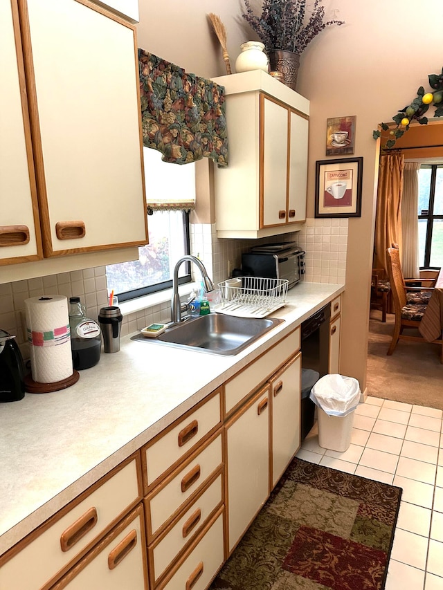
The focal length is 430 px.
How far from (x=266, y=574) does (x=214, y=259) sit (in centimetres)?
164

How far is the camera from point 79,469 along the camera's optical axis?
99 cm

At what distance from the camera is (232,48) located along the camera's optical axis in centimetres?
276

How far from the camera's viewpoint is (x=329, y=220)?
3.14 metres

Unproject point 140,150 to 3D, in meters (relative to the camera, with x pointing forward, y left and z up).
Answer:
(1.51, 0.29, 0.51)

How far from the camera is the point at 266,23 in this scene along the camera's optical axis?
2.72m

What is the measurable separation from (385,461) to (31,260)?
2260 mm

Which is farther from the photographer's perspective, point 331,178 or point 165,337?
point 331,178

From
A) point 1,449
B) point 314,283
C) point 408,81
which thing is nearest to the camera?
point 1,449

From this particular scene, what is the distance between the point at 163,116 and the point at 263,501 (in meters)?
1.84

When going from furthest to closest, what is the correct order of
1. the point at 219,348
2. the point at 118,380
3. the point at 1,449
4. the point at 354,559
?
the point at 219,348 → the point at 354,559 → the point at 118,380 → the point at 1,449

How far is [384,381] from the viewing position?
11.9ft

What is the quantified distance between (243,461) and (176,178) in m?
1.48

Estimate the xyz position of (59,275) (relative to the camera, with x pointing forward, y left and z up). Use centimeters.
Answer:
(166, 63, 8)

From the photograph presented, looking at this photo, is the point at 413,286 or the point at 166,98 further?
the point at 413,286

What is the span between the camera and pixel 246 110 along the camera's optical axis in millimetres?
2361

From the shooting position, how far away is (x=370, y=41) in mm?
2775

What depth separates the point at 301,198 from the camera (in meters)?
3.05

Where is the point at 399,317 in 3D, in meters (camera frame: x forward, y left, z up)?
(4.27, -1.77, -0.23)

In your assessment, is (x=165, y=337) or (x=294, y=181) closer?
(x=165, y=337)

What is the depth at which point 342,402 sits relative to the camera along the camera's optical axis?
8.06ft

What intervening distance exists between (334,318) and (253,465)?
4.69 ft

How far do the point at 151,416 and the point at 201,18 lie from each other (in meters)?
2.24
